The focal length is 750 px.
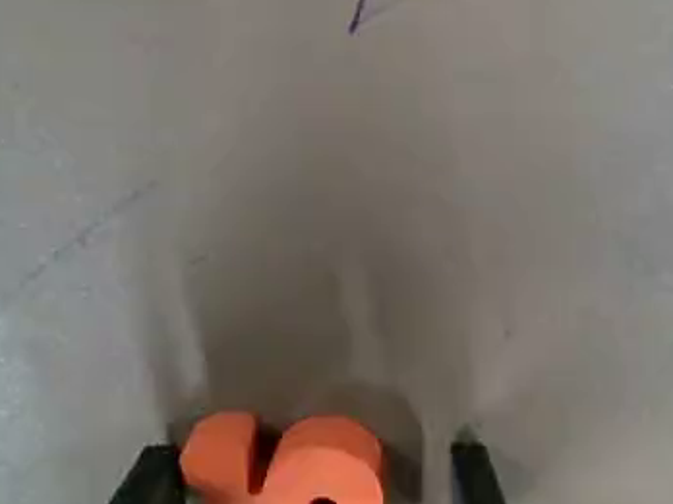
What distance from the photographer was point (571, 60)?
12.9cm

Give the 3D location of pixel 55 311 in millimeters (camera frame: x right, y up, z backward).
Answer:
(-57, -12, -153)

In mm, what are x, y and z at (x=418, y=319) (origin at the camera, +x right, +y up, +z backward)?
(16, -13, -147)

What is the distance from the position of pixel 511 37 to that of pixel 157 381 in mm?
97

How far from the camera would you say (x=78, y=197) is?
14.5 cm

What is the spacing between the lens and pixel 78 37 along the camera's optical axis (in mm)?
135

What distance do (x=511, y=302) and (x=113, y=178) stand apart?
8.0 cm

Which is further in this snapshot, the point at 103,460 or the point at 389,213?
the point at 103,460

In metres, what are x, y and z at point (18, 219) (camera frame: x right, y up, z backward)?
(-0.062, 0.007, -0.148)

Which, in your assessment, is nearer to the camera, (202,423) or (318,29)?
(318,29)

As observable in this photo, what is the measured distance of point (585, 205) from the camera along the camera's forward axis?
0.451ft

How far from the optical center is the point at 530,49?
129mm

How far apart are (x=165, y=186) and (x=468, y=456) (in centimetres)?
7.6

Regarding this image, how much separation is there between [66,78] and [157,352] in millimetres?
57

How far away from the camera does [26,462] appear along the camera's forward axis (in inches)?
6.51

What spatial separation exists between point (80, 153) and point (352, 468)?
79 millimetres

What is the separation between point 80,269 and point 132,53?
0.044 m

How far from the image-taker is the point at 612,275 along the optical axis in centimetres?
14.1

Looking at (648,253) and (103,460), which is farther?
(103,460)

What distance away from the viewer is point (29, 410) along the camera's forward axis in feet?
0.529

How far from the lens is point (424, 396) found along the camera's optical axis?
0.501ft
